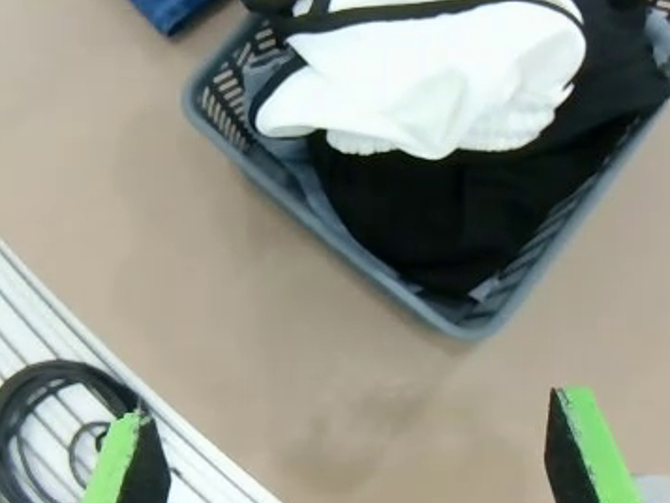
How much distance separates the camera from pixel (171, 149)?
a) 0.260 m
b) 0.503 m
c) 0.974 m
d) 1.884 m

b

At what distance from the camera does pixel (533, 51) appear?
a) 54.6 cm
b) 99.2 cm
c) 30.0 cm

c

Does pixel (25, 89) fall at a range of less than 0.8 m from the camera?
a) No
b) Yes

b

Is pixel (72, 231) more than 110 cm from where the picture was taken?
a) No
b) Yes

a

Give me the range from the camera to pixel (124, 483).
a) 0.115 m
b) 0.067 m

a

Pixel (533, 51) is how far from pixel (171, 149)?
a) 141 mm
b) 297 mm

b

